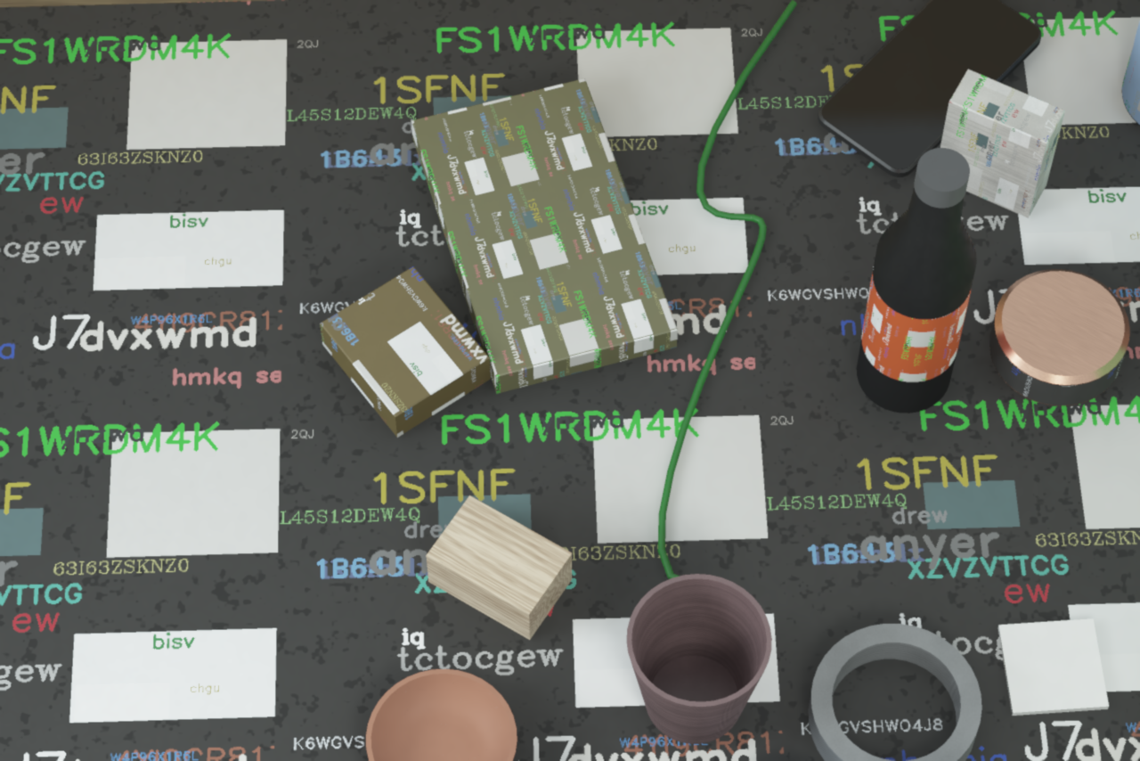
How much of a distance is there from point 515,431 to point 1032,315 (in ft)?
1.095

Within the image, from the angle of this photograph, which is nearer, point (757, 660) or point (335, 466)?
point (757, 660)

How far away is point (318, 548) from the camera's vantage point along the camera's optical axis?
1829 mm

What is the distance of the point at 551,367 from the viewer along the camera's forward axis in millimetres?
1874

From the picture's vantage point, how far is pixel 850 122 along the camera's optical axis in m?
1.977

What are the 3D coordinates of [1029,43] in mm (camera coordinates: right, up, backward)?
(310, 228, -2009)

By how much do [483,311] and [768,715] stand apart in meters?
0.319

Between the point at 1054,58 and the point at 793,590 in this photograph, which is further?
the point at 1054,58

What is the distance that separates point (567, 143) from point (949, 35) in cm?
27.7

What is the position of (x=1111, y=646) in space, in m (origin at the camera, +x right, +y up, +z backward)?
(0.327, -0.161, -1.797)

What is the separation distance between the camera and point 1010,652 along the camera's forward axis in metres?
1.790

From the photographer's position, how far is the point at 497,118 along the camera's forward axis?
6.433ft

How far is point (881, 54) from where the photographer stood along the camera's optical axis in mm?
2004

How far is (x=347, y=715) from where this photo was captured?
1.774 m

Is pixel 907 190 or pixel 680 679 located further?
pixel 907 190

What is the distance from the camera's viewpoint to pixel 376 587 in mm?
1816

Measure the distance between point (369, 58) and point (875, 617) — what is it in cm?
52.6

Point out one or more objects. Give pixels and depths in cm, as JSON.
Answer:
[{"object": "block", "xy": [500, 567], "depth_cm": 178.3}, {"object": "box", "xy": [543, 235], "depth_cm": 191.5}]
